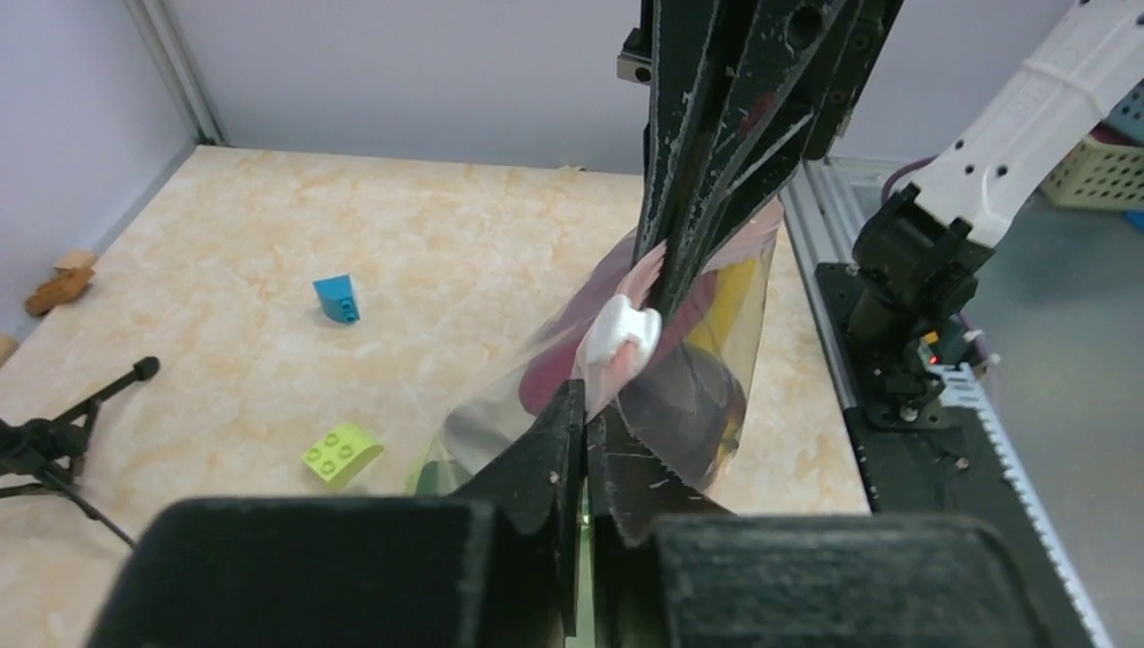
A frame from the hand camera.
The way the green block at (339, 455) must go, vertically in the frame, to land at the blue block at (335, 289) is up.
Answer: to be horizontally centred in the photo, the green block at (339, 455) moves right.
